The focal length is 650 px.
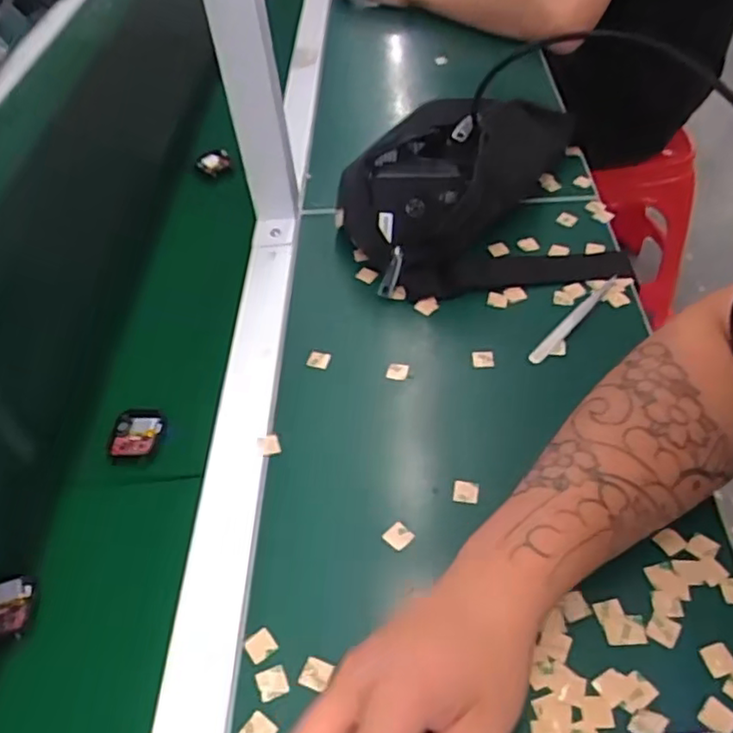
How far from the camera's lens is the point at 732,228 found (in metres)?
1.85

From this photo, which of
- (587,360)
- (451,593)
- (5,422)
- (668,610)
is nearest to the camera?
(451,593)

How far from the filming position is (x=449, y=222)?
55.4cm

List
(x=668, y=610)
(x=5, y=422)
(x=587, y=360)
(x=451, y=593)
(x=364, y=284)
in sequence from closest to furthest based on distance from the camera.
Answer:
(x=451, y=593), (x=668, y=610), (x=587, y=360), (x=364, y=284), (x=5, y=422)

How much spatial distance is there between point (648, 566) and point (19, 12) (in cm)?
137.0

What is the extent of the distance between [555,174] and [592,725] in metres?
0.53

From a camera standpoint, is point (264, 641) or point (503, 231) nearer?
point (264, 641)

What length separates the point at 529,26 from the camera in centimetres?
103.8

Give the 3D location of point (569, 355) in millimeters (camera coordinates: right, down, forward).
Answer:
(162, -9, 522)

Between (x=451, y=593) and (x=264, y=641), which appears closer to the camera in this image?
(x=451, y=593)

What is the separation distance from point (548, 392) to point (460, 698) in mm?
282

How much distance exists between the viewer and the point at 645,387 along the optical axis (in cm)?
39.5

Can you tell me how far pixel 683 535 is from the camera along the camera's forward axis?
41.1 cm

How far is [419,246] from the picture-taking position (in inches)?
22.12

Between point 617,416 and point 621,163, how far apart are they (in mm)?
998

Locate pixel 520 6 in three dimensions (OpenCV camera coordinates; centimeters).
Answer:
(23.4, -54.8, 99.5)

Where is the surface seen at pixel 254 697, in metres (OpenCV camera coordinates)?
(-0.062, 0.182, 0.360)

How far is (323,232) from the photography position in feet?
2.19

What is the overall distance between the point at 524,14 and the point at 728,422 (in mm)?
856

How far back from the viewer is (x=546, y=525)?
34.8 cm

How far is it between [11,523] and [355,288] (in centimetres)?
56.5

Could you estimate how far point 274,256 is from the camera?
2.053ft

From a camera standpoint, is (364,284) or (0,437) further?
(0,437)
